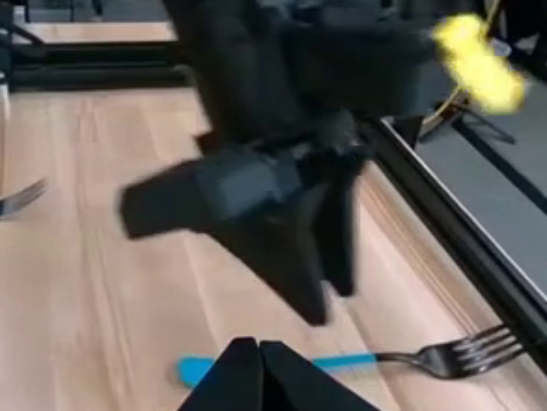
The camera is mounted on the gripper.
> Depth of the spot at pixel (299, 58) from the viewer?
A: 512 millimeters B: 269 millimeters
B
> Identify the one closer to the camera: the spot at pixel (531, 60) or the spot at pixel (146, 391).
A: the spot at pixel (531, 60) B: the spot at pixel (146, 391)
B
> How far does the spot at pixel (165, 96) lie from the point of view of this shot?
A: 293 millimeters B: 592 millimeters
B
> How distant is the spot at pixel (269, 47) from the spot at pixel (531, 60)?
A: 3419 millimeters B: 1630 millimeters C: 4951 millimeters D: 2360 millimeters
A
